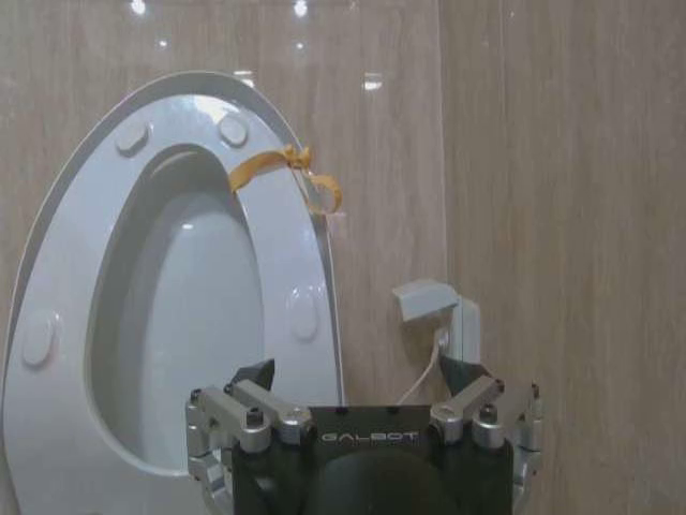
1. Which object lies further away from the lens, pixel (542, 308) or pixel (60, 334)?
Pixel (542, 308)
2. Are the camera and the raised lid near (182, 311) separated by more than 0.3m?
Yes
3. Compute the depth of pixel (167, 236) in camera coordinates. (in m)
0.474m
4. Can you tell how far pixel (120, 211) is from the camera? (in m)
0.421m
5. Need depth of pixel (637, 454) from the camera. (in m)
0.387m
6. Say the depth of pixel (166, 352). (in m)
0.464m
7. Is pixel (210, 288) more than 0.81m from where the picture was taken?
No
